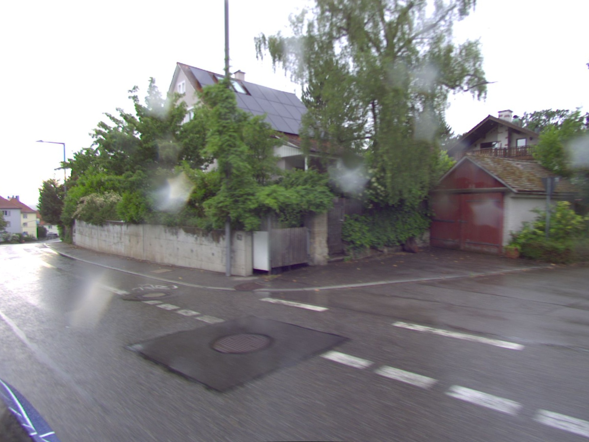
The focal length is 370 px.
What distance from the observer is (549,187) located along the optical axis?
1360 centimetres

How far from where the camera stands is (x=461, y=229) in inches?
565

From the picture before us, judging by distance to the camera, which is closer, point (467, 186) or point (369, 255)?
point (369, 255)

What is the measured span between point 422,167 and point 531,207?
532 cm

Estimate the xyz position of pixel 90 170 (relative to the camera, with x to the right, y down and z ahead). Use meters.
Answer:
(-12.70, -3.06, 23.42)

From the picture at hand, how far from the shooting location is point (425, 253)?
13.2 m

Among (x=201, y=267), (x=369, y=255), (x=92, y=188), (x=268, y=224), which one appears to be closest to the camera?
(x=268, y=224)

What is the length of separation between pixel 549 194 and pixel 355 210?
6597mm

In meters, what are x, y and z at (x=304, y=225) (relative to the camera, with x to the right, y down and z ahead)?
(0.32, 0.12, 11.14)

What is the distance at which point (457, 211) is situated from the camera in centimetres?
1454

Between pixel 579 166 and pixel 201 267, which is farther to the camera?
pixel 579 166

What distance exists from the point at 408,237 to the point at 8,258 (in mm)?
18124

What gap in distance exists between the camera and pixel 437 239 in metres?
15.3

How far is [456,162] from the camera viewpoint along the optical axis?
14514 mm

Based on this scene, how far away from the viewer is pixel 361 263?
11.0 metres

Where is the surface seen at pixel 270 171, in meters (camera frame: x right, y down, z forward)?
(-0.89, -1.76, 13.54)

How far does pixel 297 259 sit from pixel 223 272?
2201mm

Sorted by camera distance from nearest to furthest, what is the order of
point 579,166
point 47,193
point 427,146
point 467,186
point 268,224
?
point 268,224, point 427,146, point 467,186, point 579,166, point 47,193

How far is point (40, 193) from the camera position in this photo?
32.5 m

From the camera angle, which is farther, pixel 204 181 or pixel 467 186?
pixel 467 186

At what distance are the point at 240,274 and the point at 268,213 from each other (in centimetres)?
185

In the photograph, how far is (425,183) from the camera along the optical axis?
10812 millimetres

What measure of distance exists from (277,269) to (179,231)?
4334 mm
